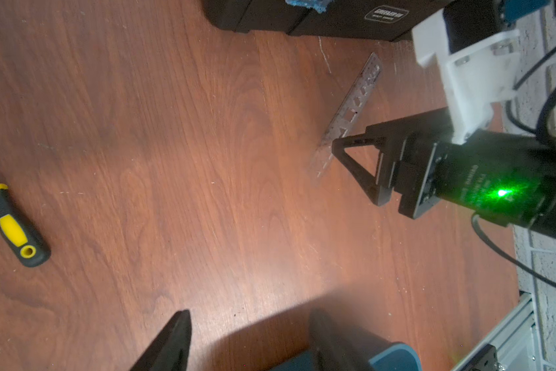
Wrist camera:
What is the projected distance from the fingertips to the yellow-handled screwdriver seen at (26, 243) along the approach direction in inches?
2.5in.

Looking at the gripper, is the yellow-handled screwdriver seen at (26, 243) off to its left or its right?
Left.

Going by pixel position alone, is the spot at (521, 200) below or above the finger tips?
Above.

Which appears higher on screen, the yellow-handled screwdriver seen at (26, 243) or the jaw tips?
The yellow-handled screwdriver seen at (26, 243).

